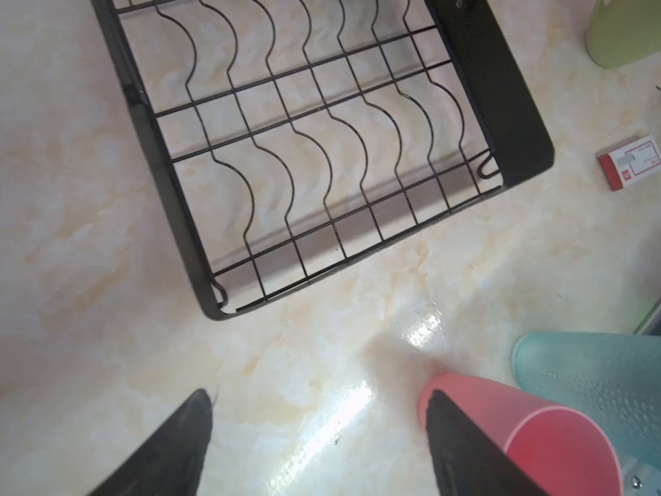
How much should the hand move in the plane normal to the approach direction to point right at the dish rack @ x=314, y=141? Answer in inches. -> Move 0.1in left and 2.2in up.
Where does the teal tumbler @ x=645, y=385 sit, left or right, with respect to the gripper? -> Right!
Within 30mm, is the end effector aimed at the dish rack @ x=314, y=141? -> no
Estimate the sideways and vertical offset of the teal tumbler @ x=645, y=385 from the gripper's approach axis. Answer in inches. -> Move 7.9in right and 2.3in down.
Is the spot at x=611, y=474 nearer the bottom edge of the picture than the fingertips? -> Yes.
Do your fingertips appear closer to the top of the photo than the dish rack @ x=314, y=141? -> No.
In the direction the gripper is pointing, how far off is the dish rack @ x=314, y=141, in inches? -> Close to 7.4in.
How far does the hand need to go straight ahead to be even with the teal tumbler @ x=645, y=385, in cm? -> 5.3cm in the pointing direction.
